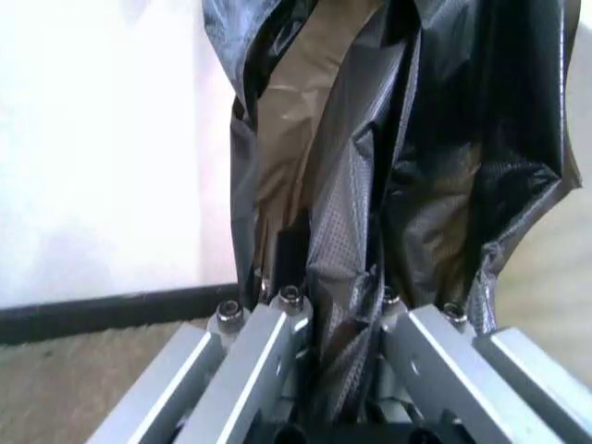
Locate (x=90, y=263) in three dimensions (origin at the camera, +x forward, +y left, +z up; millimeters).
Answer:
(352, 241, -35)

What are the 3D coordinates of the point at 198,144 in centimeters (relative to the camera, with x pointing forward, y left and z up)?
(32.6, 10.4, 6.4)

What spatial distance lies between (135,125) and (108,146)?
0.103 feet

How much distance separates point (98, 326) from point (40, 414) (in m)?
0.093

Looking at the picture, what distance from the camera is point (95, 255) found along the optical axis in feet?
1.149

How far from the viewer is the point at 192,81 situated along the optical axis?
29.1 centimetres

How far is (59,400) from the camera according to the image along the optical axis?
37.5 centimetres

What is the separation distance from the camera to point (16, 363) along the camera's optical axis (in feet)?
1.234

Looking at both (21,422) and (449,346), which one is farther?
(21,422)

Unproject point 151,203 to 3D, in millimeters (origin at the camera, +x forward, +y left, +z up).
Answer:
(342, 163, 17)

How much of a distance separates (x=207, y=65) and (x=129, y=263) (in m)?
0.212

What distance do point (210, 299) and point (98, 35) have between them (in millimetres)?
297

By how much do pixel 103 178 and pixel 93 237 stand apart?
63 mm

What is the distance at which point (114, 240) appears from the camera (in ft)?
1.145

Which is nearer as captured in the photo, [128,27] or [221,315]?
[221,315]

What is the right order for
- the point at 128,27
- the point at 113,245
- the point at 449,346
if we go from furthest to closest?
the point at 113,245 > the point at 128,27 > the point at 449,346

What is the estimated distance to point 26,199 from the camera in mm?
290

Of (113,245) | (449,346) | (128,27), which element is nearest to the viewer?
(449,346)

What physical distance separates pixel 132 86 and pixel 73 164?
85 mm

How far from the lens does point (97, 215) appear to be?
325mm

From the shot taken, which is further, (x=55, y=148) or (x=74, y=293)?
(x=74, y=293)

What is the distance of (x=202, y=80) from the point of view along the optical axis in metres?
0.293

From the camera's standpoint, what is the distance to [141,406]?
0.061m
